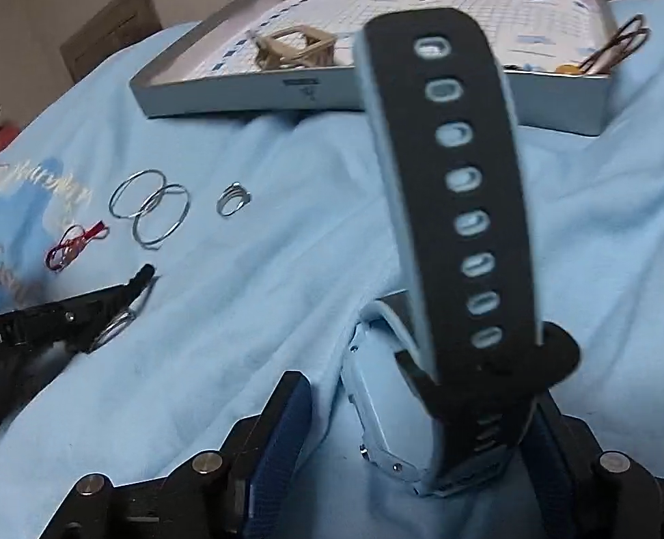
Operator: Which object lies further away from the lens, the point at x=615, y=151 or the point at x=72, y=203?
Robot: the point at x=72, y=203
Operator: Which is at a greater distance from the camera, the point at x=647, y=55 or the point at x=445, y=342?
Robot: the point at x=647, y=55
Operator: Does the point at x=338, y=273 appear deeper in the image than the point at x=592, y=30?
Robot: no
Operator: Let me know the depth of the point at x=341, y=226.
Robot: 159 mm
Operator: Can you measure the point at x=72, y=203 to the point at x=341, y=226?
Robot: 257 mm
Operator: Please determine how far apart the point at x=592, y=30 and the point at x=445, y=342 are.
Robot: 309 mm
